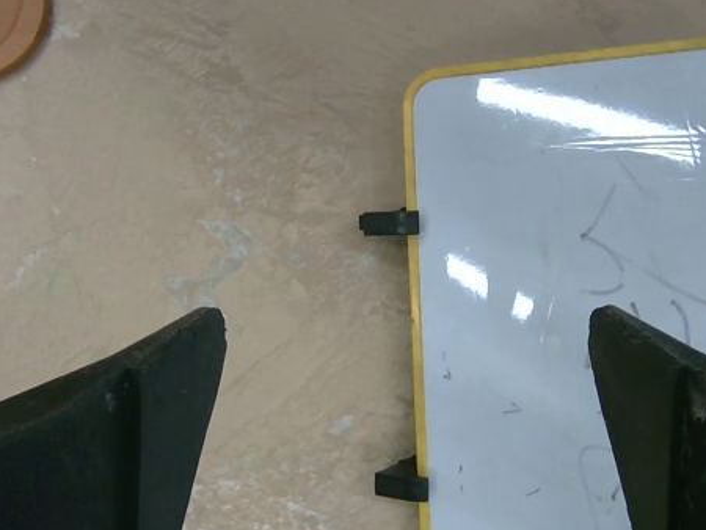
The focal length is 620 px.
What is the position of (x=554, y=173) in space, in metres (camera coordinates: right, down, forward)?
(0.105, -0.048, 0.312)

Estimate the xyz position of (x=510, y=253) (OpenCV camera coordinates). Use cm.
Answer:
(8.4, -0.6, 32.3)

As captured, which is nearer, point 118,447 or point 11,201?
point 118,447

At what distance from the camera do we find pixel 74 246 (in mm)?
334

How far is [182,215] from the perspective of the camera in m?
0.34

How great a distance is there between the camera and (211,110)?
0.35 meters

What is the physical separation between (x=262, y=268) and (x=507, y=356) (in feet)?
0.47

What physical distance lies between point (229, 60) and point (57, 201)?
0.388 feet

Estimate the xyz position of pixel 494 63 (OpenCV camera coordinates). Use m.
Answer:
(0.076, -0.108, 0.322)

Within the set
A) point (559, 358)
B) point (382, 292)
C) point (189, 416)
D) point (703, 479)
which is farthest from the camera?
point (382, 292)

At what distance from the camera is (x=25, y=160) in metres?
0.33

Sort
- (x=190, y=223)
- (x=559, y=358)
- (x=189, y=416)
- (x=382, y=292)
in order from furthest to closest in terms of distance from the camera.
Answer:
(x=382, y=292), (x=190, y=223), (x=559, y=358), (x=189, y=416)

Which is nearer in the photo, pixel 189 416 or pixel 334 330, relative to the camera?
pixel 189 416

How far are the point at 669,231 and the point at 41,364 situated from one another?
326 millimetres

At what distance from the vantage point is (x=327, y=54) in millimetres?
359

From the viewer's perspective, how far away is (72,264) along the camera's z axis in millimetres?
334

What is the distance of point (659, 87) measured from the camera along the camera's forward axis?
29.0cm

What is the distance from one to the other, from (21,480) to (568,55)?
0.31 meters

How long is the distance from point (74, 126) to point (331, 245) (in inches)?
5.87

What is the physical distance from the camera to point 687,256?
290 mm

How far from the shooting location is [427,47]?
372 mm
